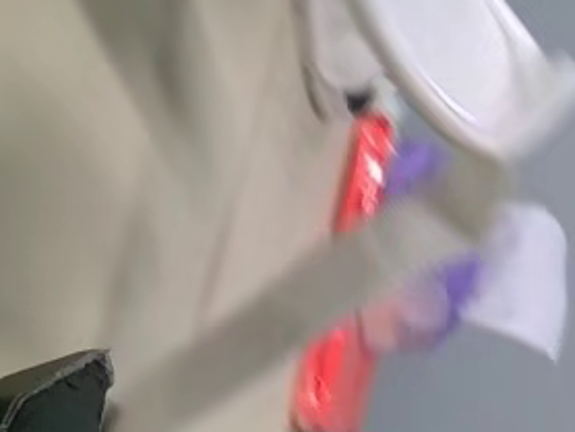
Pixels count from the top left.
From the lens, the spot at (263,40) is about 331mm away.
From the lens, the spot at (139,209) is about 235mm away.
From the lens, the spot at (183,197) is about 269mm away.
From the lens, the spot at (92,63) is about 195mm away.
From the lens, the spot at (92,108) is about 197mm away.
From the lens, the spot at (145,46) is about 224mm away.
